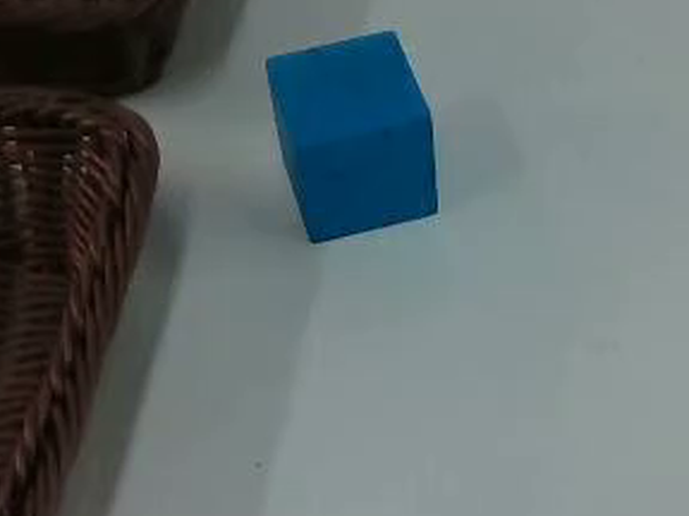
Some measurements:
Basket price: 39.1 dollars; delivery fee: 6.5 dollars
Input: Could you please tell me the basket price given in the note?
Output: 39.1 dollars
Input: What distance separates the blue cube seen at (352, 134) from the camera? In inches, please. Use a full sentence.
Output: The distance from the camera to the blue cube seen at (352, 134) comes out to 19.5 inches.
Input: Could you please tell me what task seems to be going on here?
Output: Possibly moving a block into a basket
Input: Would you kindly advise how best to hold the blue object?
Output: Please hold it gently but firmly by two opposite flat sides.
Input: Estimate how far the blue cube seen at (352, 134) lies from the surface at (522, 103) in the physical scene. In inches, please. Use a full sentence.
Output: From the surface at (522, 103) to the blue cube seen at (352, 134) it is 4.0 inches.
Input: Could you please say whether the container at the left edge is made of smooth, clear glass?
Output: It isn't clear glass, as it looks dark brown with a woven texture.
